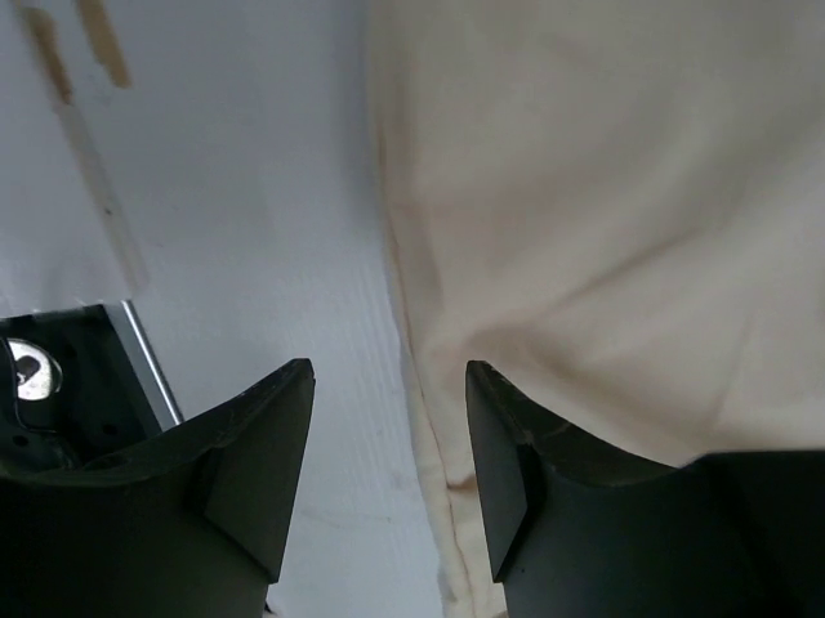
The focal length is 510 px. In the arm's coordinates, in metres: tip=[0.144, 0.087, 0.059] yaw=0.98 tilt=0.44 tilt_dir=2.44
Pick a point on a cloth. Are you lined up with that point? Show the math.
Cloth: pixel (606, 232)
Going straight down, the gripper lands at: (394, 296)
Error right in the image ≈ 0.079 m
Error up in the image ≈ 0.025 m
Image right, in the arm's axes = (cos(yaw), sin(yaw)) = (cos(0.98), sin(0.98)) = (0.557, 0.830)
Image up, in the arm's axes = (-sin(yaw), cos(yaw)) = (-0.830, 0.557)
Move = error right × image right + error up × image up = 0.079 × (0.557, 0.830) + 0.025 × (-0.830, 0.557) = (0.023, 0.079) m
New position = tip + move = (0.144, 0.087) + (0.023, 0.079) = (0.167, 0.166) m
Length of the move = √(0.023² + 0.079²) = 0.082 m
Lined up (within 0.02 m)? 0.082 ≥ 0.02, so no
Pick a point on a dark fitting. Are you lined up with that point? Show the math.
Dark fitting: pixel (77, 388)
Going straight down, the gripper lands at: (394, 296)
Error right in the image ≈ -0.132 m
Error up in the image ≈ -0.036 m
Image right, in the arm's axes = (cos(yaw), sin(yaw)) = (cos(0.98), sin(0.98)) = (0.557, 0.830)
Image up, in the arm's axes = (-sin(yaw), cos(yaw)) = (-0.830, 0.557)
Move = error right × image right + error up × image up = -0.132 × (0.557, 0.830) + (-0.036) × (-0.830, 0.557) = (-0.044, -0.130) m
New position = tip + move = (0.144, 0.087) + (-0.044, -0.130) = (0.100, -0.043) m
Length of the move = √((-0.044)² + (-0.130)²) = 0.137 m
Lined up (within 0.02 m)? 0.137 ≥ 0.02, so no
